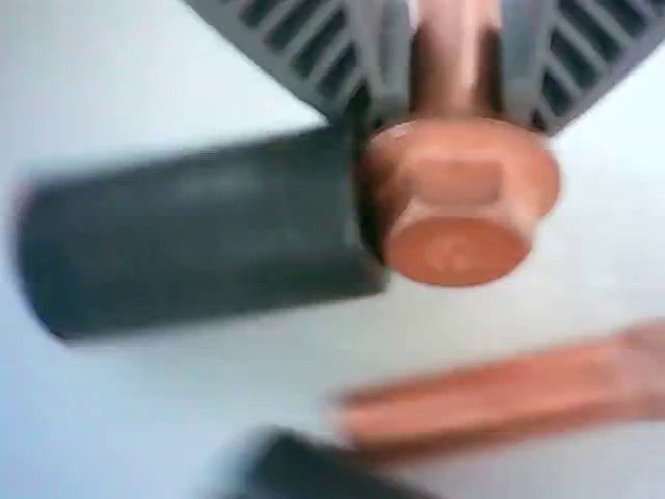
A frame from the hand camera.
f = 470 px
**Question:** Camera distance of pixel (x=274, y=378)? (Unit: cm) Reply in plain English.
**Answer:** Around 16.5 cm.

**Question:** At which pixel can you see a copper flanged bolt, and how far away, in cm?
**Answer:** (x=457, y=203), 7.9 cm

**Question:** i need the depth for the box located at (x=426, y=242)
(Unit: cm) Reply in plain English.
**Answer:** I don't see any box in this image.

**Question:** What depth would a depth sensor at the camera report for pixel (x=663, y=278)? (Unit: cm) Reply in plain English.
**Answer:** Depth: 14.3 cm.

